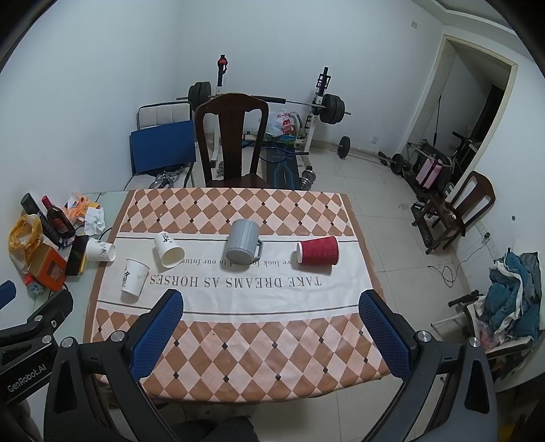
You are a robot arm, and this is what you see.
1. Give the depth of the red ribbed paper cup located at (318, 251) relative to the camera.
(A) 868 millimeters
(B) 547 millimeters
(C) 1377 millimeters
B
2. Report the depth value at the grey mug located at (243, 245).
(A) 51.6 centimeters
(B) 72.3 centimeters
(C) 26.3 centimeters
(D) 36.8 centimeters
A
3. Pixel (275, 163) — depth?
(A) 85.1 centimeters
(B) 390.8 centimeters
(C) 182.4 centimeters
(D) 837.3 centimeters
C
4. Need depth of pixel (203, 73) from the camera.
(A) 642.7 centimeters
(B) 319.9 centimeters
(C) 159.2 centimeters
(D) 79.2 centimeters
C
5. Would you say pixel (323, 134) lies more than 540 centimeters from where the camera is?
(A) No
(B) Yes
A
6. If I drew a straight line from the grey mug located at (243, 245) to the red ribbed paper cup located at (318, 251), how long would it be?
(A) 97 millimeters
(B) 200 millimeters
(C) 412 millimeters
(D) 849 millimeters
B
